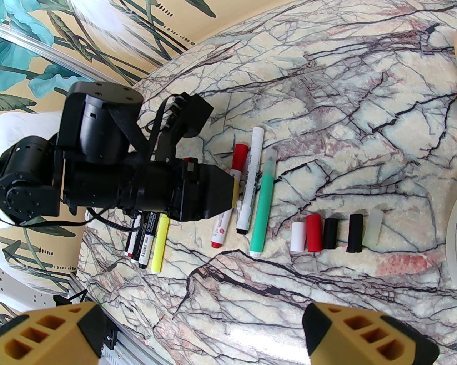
If the robot picked up the white marker @ <243, 223>, which horizontal direction would it need to carry it to reach the yellow highlighter @ <161, 238>?
Left
So to get the white cap @ <299, 227> to the yellow highlighter @ <161, 238>, are we moving it closer to the camera or farther from the camera?
Farther
Would translating the gripper in the image's +x direction increase its horizontal distance from the white cap @ <299, 227>? True or false?
False
So in this shot, is the green pen @ <262, 214> right or left of the yellow highlighter @ <161, 238>?
Right
